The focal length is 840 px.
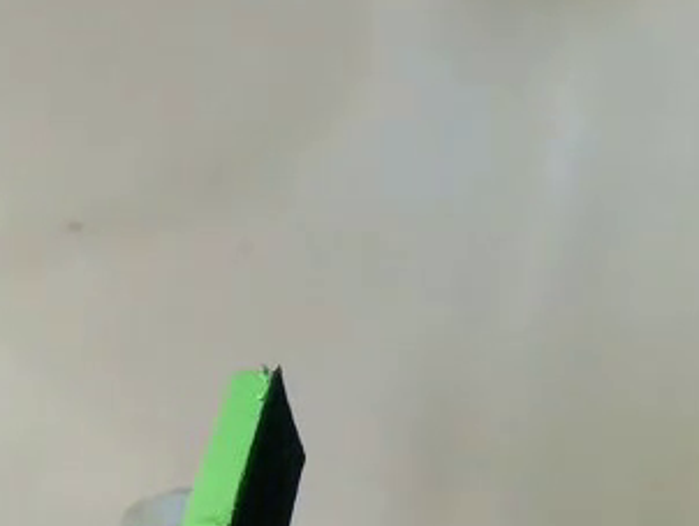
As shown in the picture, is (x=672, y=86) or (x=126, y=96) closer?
(x=672, y=86)

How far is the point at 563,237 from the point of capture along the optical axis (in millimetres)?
364

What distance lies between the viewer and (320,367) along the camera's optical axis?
1.285ft

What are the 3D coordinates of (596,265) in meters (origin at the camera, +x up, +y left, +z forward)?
(-0.002, -0.108, 0.361)

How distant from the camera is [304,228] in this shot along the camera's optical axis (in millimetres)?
394

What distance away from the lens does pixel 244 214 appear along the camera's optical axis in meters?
0.40

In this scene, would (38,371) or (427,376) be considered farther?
(38,371)

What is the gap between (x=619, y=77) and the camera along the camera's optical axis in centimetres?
35.8

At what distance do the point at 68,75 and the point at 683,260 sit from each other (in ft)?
1.06

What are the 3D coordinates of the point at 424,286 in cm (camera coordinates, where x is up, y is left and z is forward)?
(-1.1, -3.4, 38.0)

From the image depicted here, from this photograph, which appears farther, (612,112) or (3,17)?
(3,17)

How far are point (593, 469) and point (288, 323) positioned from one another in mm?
155

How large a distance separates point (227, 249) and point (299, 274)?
38 mm

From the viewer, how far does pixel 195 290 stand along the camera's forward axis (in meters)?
0.41

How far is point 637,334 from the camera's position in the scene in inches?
14.02

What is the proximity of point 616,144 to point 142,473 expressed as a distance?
0.28m

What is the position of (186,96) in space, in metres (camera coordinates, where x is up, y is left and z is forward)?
(0.081, 0.083, 0.409)

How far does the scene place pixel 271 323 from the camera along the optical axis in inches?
15.65

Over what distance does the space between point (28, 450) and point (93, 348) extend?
0.07m

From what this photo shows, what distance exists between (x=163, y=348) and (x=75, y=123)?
0.12 meters

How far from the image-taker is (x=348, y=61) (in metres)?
0.39
